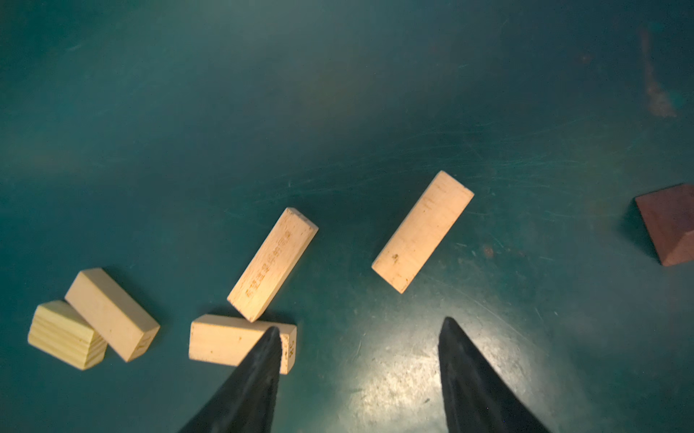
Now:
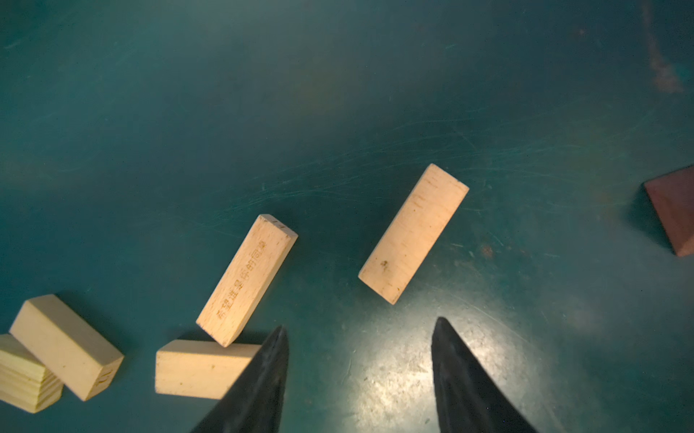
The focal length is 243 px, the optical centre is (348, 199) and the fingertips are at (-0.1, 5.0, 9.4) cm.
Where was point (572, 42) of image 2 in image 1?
[574, 67]
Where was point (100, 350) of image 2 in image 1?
[141, 319]
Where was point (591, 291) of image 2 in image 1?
[582, 292]
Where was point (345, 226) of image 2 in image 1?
[361, 222]
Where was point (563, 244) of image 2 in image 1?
[558, 249]
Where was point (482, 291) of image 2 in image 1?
[482, 287]
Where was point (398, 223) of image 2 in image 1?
[409, 221]
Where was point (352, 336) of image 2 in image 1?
[363, 320]
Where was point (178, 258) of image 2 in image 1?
[211, 243]
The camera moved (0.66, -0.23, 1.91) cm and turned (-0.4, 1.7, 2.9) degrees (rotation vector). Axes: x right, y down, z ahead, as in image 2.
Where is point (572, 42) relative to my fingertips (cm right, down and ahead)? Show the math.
Match in image 1: (574, 67)
Lens distortion: small
Corrected for the turn = (574, 67) rotated by (0.4, -1.7, -2.9) degrees = (555, 57)
Parallax in x = 555 − 572 = -17 px
Pixels from centre = 555 − 348 = 207 px
Depth = (focal length × move right − pixels from centre × move ahead) / parallax = (243 × 0.66 − 207 × 1.91) / (-17) = (160.38 − 395.37) / (-17) = -234.99 / (-17) = 13.8 cm
Right of the camera ≈ 12.7 cm
Down from the camera ≈ -8.3 cm
Offset = (right, down, depth) − fingertips = (12.7, -8.3, 13.8) − (-0.1, 5.0, 9.4) = (12.8, -13.3, 4.4) cm
Is that point where the fingertips would close? no
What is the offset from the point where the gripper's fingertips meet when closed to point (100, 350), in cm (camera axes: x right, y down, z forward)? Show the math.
Match in image 1: (141, 319)
Lens distortion: small
Corrected for the turn = (141, 319) rotated by (0.4, -1.7, -2.9) degrees = (136, 331)
Parallax in x = 136 − 100 = 36 px
Pixels from centre = 136 − 348 = -212 px
Depth = (focal length × move right − pixels from centre × move ahead) / parallax = (243 × 0.66 − (-212) × 1.91) / 36 = (160.38 − (-404.92)) / 36 = 565.3 / 36 = 15.7 cm
Right of the camera ≈ -16.1 cm
Down from the camera ≈ 9.2 cm
Offset = (right, down, depth) − fingertips = (-16.1, 9.2, 15.7) − (-0.1, 5.0, 9.4) = (-16.0, 4.2, 6.3) cm
Is that point where the fingertips would close? no
